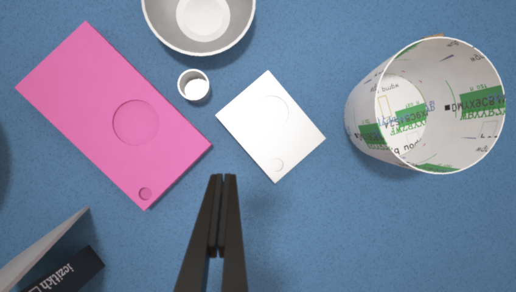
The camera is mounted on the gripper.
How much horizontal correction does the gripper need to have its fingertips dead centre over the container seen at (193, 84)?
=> 93 mm.
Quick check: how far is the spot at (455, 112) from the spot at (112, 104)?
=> 398 mm.
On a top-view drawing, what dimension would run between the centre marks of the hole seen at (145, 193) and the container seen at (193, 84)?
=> 137 mm.
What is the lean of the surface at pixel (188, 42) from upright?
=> 47 deg.
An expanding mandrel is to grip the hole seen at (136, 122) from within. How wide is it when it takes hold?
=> 53 mm.
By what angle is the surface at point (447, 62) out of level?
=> 86 deg.
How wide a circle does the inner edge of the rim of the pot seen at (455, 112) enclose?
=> 129 mm.
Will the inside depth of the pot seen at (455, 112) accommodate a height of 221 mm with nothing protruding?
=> Nope.
